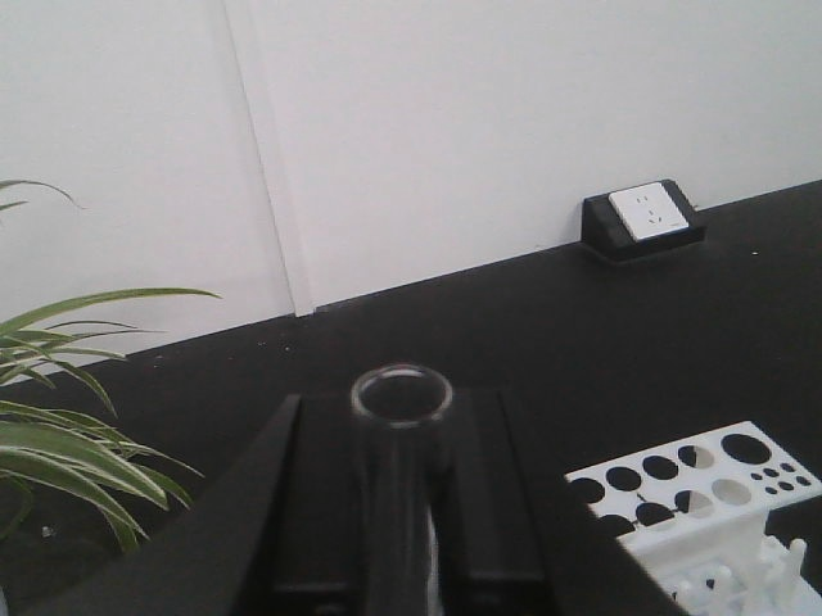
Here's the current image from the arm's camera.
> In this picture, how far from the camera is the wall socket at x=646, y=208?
91.4 centimetres
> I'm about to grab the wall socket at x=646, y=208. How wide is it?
8.5 centimetres
